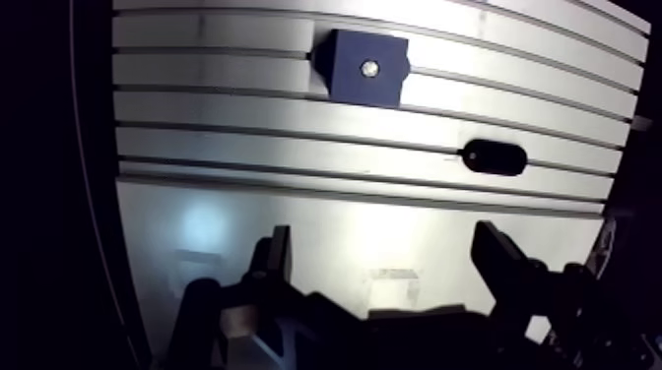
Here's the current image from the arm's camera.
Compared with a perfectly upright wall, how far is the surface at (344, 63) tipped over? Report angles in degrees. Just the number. 89
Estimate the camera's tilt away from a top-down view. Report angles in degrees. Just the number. 22
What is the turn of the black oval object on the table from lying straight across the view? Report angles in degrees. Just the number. 0
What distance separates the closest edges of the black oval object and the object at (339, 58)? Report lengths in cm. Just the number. 13.7
